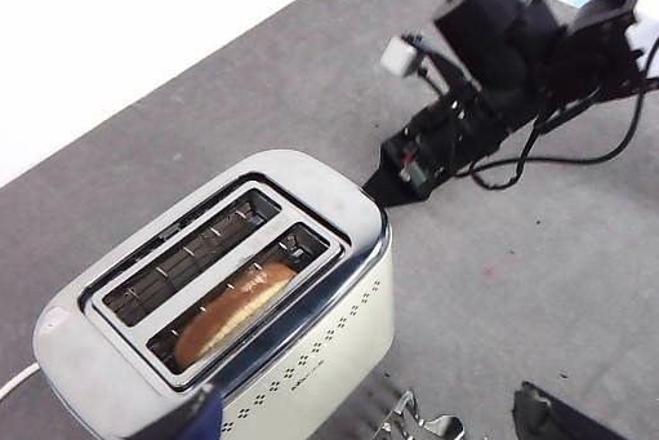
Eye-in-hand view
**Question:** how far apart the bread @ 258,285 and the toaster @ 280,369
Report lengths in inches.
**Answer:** 2.4 inches

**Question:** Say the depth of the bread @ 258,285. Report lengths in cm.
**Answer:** 40.8 centimeters

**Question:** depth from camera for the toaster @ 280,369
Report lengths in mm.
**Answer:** 392 millimeters

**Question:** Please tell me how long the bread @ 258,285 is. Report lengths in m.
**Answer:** 0.095 meters

